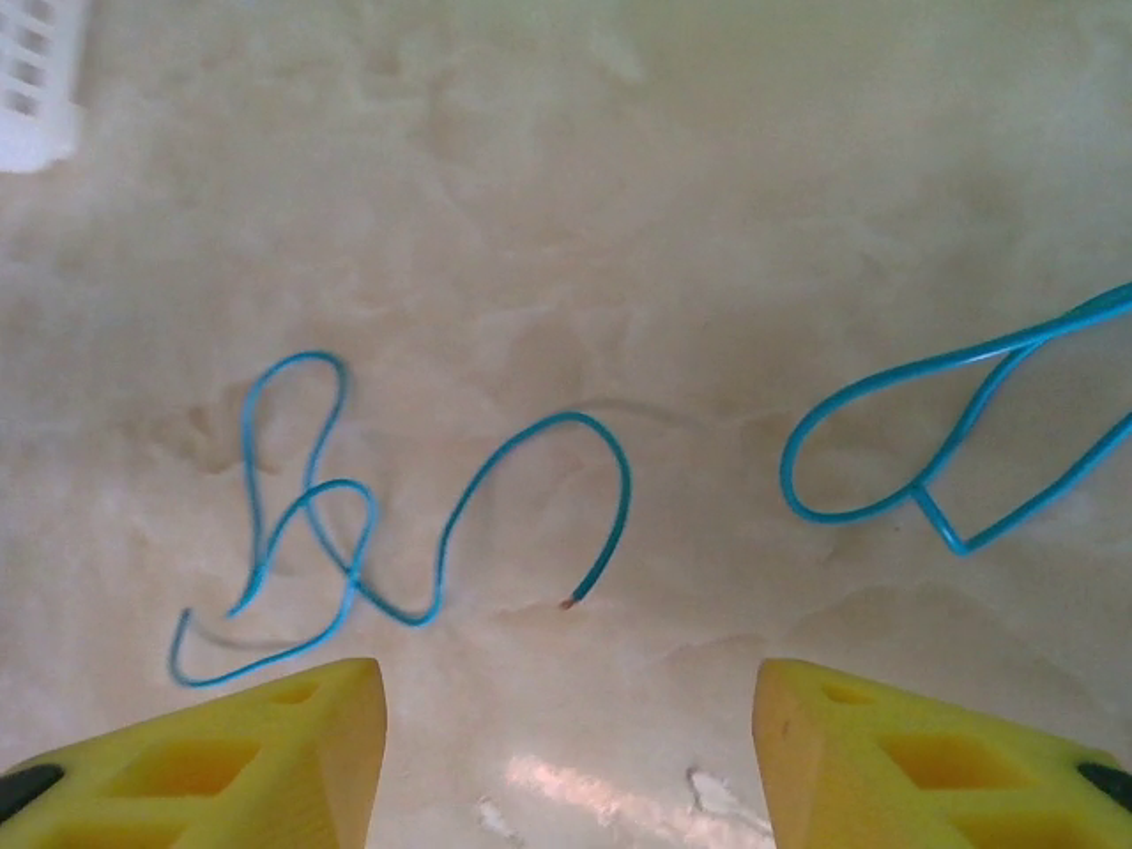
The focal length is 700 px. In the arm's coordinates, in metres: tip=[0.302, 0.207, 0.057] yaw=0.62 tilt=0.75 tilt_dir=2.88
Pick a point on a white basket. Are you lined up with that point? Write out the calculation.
White basket: at (41, 30)
Where the gripper would land if lowered straight down: (689, 639)
Error right in the image ≈ -0.211 m
Error up in the image ≈ 0.184 m
Image right, in the arm's axes = (cos(yaw), sin(yaw)) = (cos(0.62), sin(0.62)) = (0.814, 0.581)
Image up, in the arm's axes = (-sin(yaw), cos(yaw)) = (-0.581, 0.814)
Move = error right × image right + error up × image up = -0.211 × (0.814, 0.581) + 0.184 × (-0.581, 0.814) = (-0.279, 0.027) m
Goal = tip + move = (0.302, 0.207) + (-0.279, 0.027) = (0.023, 0.234) m
Distance to move = √((-0.279)² + 0.027²) = 0.280 m
Lined up (within 0.02 m)? 0.280 ≥ 0.02, so no
